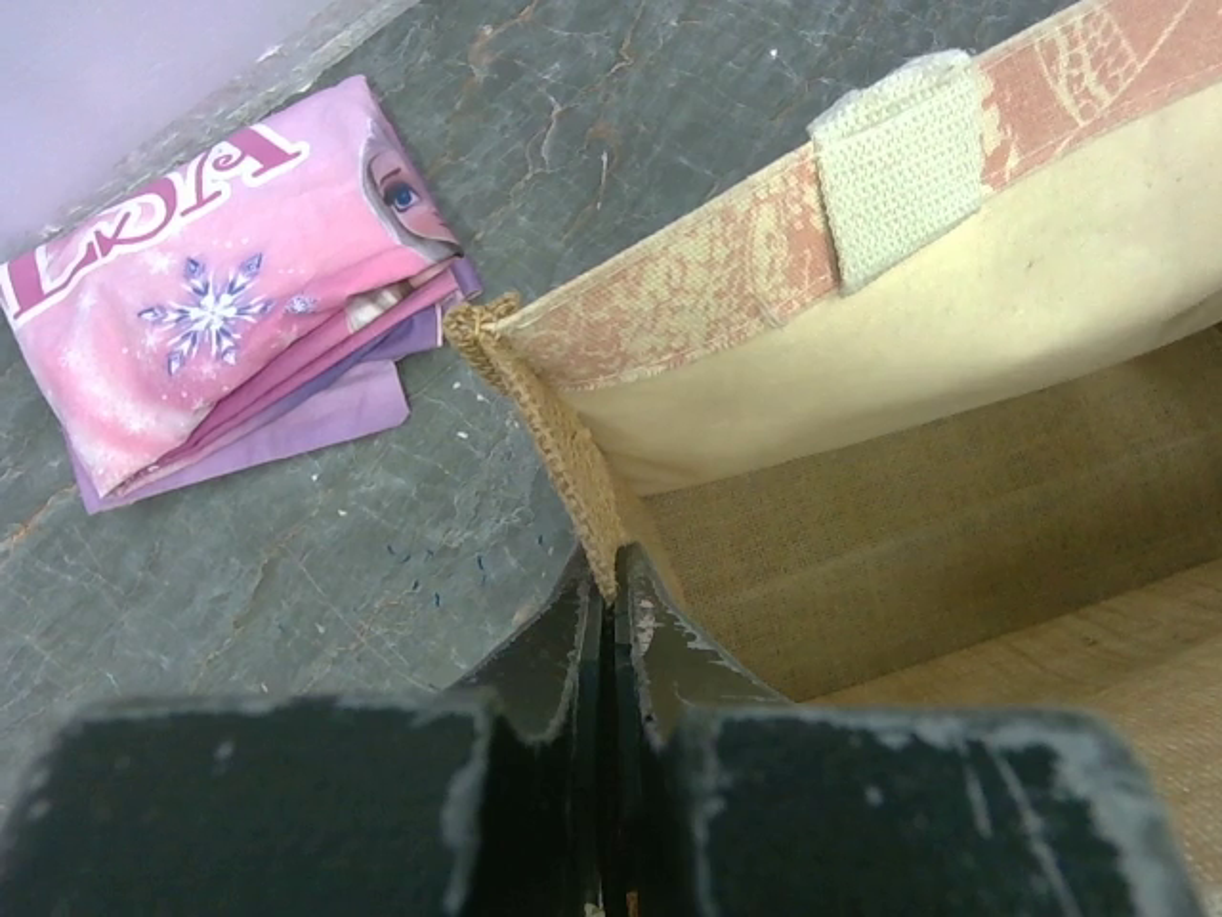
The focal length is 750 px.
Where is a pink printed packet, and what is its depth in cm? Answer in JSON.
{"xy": [184, 310], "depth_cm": 36.0}
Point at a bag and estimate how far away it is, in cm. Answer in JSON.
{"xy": [930, 533], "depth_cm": 35.7}
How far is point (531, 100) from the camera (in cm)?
41.3
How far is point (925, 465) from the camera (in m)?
0.36
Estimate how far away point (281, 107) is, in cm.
42.1
